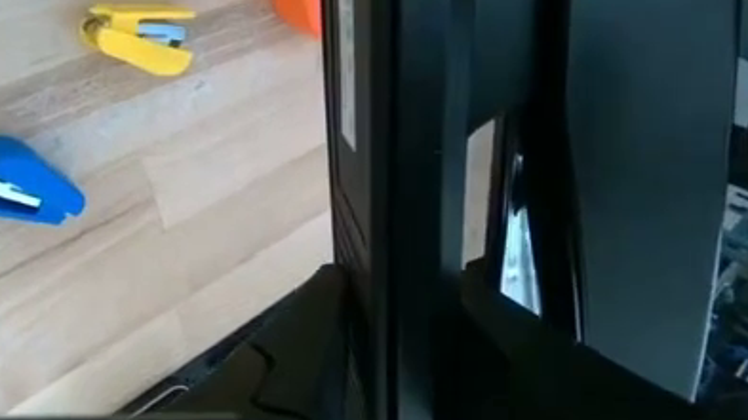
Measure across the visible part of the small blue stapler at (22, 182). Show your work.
Real span ≈ 2.6 cm
Edges: (18, 218), (27, 145)
Apparent span = √((27 − 18)² + (218 − 145)²) = 74 px
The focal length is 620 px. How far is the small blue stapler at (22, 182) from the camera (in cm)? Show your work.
Distance = focal length × real span / apparent span = 620 × 2.6 / 74 = 21.8 cm
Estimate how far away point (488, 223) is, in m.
0.10
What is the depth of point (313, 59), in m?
0.31
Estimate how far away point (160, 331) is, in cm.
31.3
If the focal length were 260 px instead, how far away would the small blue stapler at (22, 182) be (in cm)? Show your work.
Distance = focal length × real span / apparent span = 260 × 2.6 / 74 = 9.1 cm
